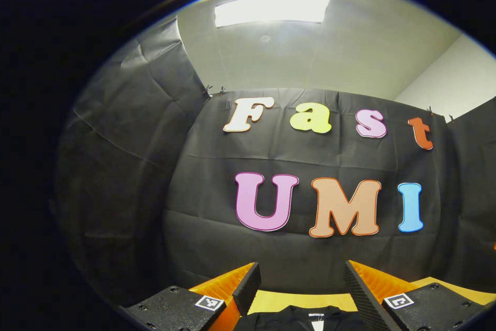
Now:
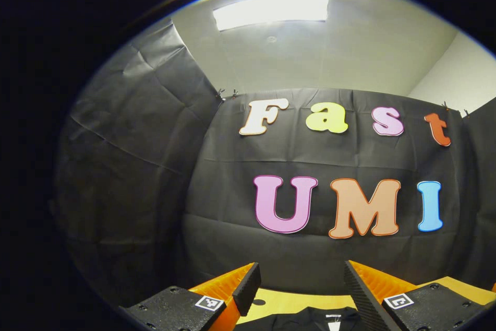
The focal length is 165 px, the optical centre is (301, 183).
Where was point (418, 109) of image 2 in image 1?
[402, 113]
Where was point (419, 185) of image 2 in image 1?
[399, 186]
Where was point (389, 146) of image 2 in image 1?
[371, 147]
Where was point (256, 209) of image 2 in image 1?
[237, 206]
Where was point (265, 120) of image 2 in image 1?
[250, 118]
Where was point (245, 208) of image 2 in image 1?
[225, 204]
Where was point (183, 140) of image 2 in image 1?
[168, 134]
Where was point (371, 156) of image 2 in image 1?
[353, 157]
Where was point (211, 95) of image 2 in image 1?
[199, 91]
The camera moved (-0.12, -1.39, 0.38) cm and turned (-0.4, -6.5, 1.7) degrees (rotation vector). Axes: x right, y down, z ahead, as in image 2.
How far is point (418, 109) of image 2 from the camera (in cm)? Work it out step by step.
Same point in image 1: (402, 113)
Lens distortion: too large to triangulate
Depth ≈ 76.0 cm
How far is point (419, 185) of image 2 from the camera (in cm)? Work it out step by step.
Same point in image 1: (399, 186)
Lens distortion: too large to triangulate
Depth ≈ 65.1 cm
